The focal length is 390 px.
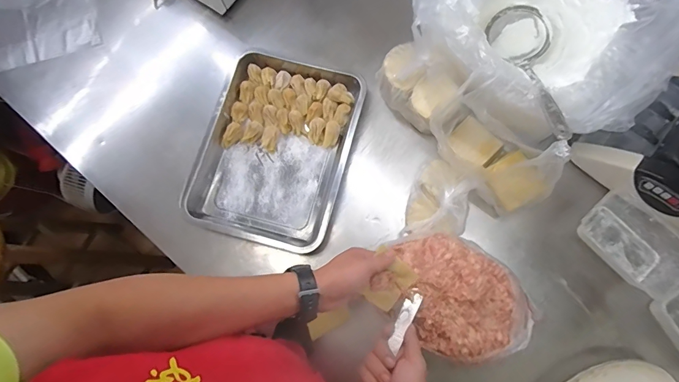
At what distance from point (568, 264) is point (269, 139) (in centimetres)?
56.9

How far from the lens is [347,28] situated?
78.4cm

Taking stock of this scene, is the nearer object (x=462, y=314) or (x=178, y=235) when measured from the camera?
(x=462, y=314)

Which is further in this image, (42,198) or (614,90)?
(42,198)

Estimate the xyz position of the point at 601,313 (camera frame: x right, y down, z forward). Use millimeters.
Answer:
(434, 203, 627)

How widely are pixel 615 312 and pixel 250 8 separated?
87.9cm

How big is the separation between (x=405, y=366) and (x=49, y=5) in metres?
0.963

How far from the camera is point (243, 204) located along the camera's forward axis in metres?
0.715

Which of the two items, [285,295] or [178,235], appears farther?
[178,235]

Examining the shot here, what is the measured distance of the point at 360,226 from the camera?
0.690 metres

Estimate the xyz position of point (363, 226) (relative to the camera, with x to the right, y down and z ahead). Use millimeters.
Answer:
(43, 63, 688)

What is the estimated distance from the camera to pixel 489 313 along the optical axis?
580 mm

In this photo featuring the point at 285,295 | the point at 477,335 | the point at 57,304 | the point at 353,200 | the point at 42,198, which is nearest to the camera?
the point at 57,304

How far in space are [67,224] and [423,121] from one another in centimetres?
132.1

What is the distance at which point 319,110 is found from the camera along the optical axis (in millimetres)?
725

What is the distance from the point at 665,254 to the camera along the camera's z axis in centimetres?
62.4

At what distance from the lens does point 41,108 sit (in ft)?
2.743

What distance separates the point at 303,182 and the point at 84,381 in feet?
1.540

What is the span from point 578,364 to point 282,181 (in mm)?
578

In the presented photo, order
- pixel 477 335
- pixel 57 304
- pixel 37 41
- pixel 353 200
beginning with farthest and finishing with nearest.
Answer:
pixel 37 41 > pixel 353 200 > pixel 477 335 > pixel 57 304

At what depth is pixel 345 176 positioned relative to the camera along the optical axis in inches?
28.36

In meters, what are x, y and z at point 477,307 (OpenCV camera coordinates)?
(0.203, 0.172, 0.569)

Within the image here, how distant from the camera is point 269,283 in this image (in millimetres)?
475
